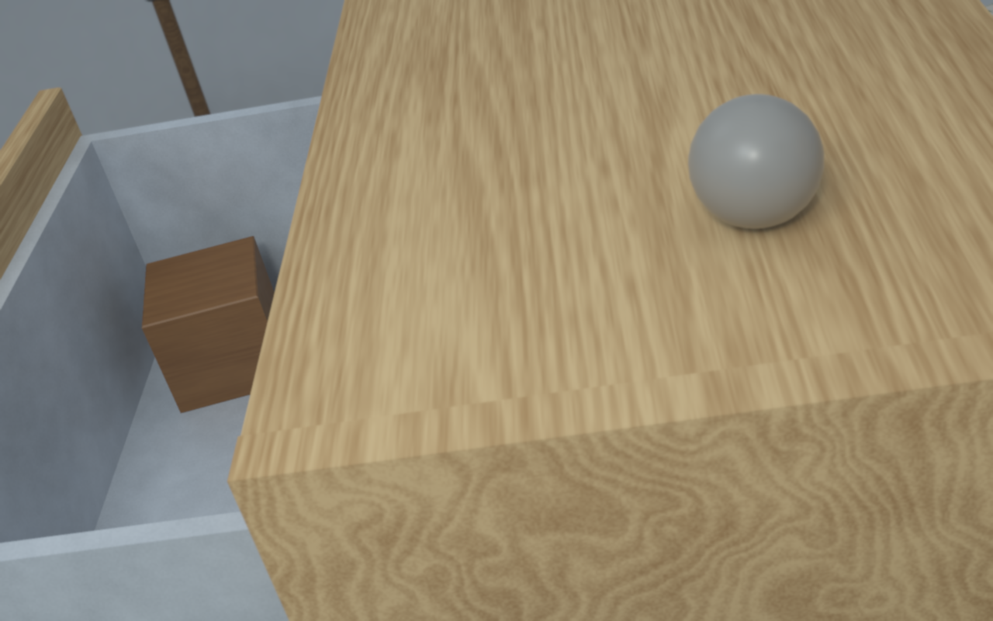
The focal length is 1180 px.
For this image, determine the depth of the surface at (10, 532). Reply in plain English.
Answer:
It's 47.3 centimetres away.
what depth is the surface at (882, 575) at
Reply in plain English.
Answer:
About 33.7 centimetres from the camera.
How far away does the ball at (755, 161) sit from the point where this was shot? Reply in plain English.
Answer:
I'd estimate 33.4 centimetres.
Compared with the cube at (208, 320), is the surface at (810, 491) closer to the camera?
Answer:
Yep
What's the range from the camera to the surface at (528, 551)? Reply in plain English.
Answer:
33.0 centimetres or so.
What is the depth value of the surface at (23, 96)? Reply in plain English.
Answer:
That's 284.2 centimetres.
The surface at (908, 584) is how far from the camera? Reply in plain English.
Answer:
33.9 centimetres, roughly.
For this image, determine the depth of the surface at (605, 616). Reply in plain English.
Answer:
Close to 34.7 centimetres.
